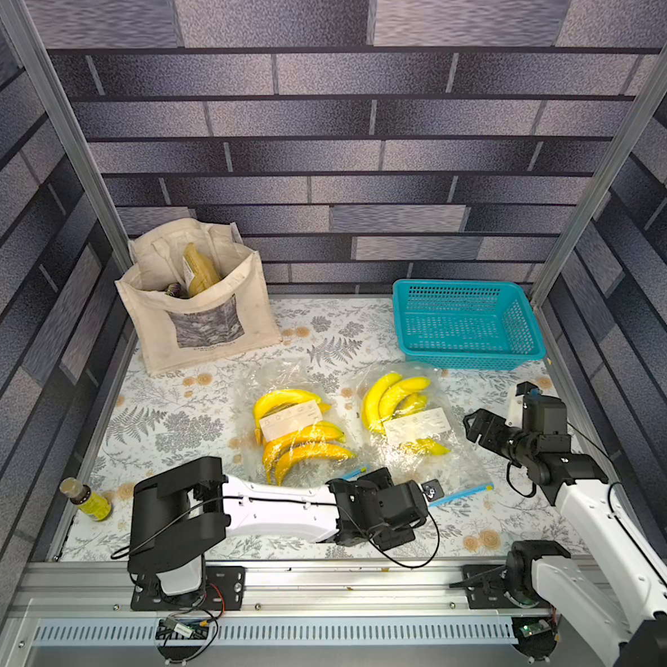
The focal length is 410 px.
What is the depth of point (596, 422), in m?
1.015
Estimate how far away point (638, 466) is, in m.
0.870
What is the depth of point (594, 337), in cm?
101.4
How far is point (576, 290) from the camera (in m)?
1.086
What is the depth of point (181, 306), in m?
0.852
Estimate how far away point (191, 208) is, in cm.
104.3
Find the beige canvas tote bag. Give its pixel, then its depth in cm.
(235, 315), 98.4 cm
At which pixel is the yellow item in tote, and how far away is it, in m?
(207, 275), 0.952 m
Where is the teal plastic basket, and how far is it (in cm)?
(442, 323), 117.3 cm
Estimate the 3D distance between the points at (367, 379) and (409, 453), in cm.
19.2
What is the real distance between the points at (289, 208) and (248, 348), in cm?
38.7
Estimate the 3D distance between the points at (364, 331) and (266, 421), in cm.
40.5
